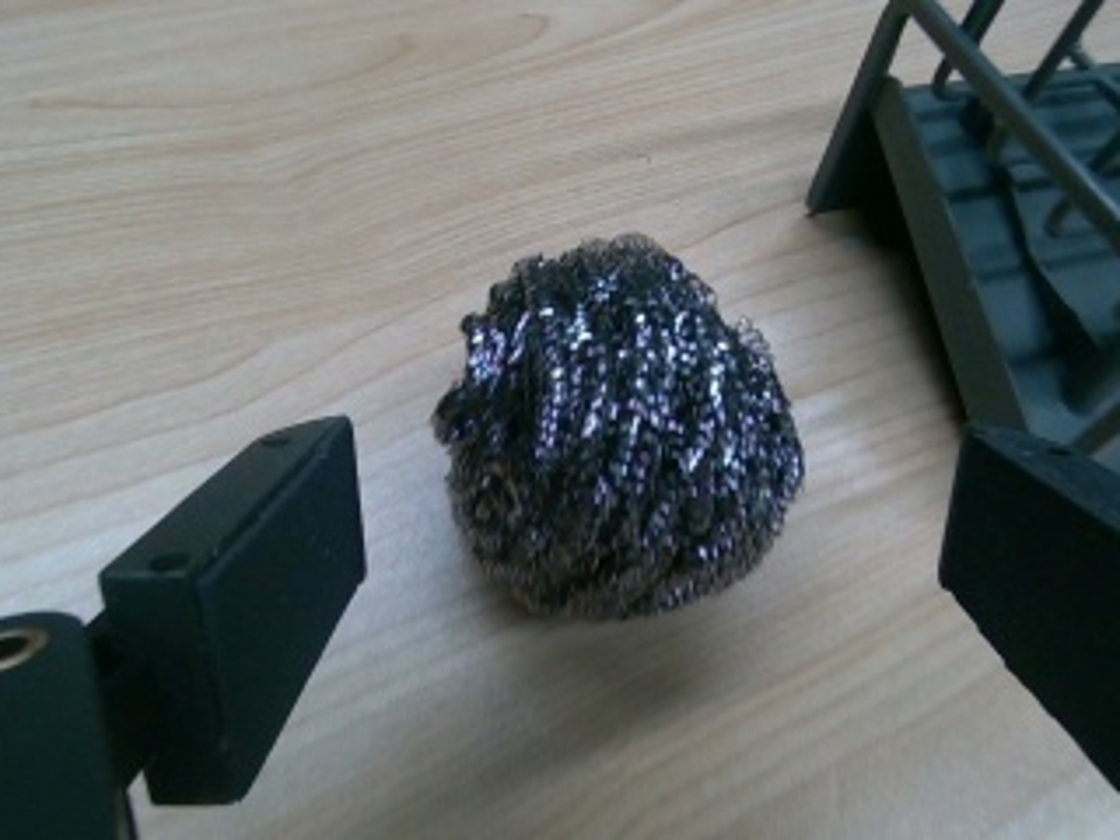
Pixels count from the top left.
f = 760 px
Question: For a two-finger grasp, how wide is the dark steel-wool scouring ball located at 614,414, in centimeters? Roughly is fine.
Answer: roughly 5 centimeters

